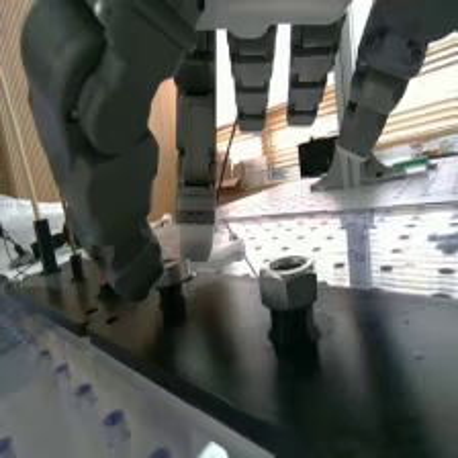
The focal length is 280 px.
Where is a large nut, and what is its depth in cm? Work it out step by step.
Location: (289, 283)
Edges: (260, 283), (315, 283)
Span in the image = 315 - 260 = 55 px
Physical span: about 1.8 cm
Distance from the camera = focal length * physical span / span in the image = 280 * 1.8 / 55 = 9.2 cm
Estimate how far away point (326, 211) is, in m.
0.307
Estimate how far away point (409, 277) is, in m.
0.130
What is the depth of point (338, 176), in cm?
47.0
